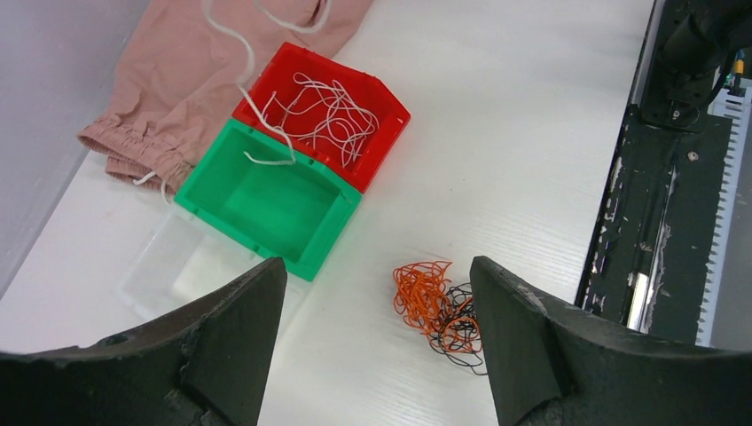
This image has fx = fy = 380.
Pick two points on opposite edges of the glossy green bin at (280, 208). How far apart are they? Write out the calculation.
Actual size ≈ 18.4 cm
Edges: (204, 157), (337, 237)
Size in the image = √((337 - 204)² + (237 - 157)²) = 155 px
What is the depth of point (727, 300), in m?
0.41
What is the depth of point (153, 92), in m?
0.56
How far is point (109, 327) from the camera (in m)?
0.49
